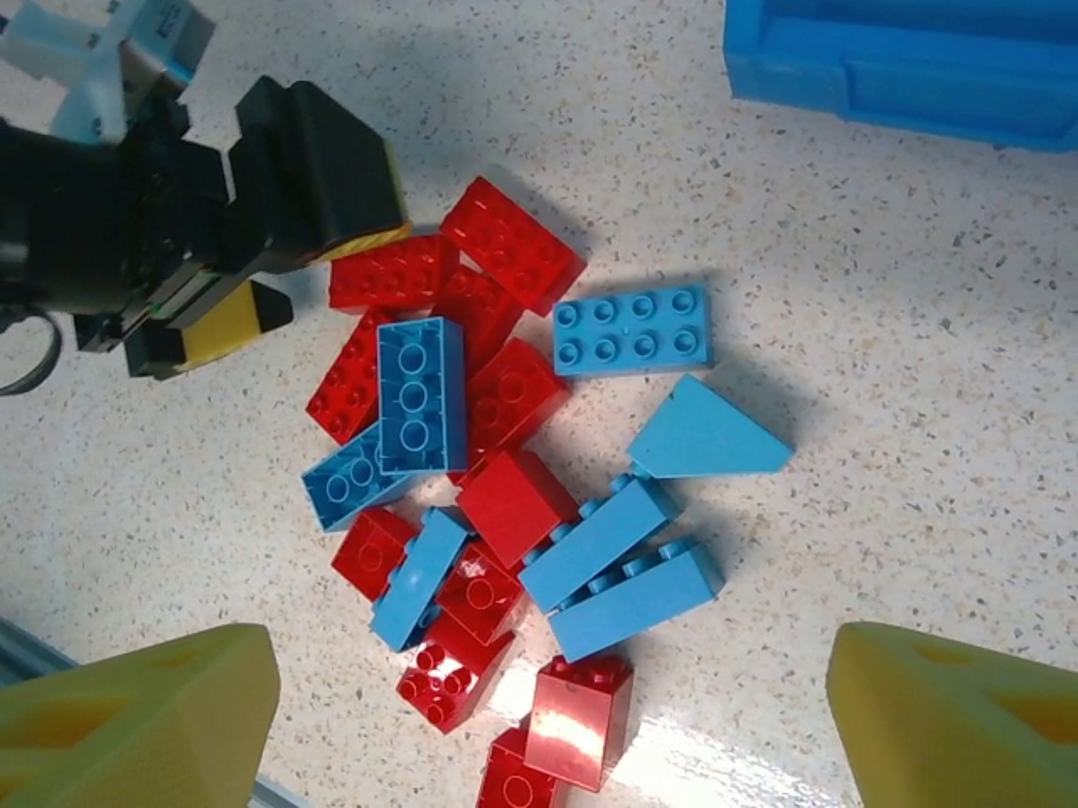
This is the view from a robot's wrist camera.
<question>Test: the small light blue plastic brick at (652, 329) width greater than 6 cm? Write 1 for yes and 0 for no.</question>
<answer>0</answer>
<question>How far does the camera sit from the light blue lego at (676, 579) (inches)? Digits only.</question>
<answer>9</answer>
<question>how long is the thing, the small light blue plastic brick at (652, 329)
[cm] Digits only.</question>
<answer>6</answer>
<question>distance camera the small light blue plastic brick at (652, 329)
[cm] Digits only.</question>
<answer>26</answer>
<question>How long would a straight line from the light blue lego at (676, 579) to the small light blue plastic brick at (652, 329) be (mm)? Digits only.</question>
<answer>98</answer>
